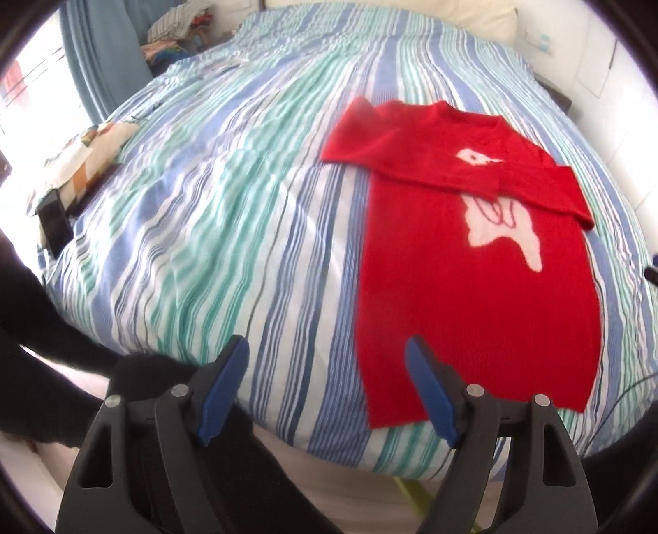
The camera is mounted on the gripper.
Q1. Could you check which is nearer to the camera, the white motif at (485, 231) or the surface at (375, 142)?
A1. The white motif at (485, 231), by the look of it.

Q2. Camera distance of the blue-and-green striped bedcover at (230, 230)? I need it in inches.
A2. Approximately 9.4 inches.

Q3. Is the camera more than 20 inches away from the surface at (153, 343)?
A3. no

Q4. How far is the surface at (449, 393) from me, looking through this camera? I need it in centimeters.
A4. 7.2 centimeters, roughly.

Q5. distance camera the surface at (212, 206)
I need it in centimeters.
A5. 25.6 centimeters, roughly.

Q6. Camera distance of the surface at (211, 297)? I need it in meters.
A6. That's 0.203 meters.

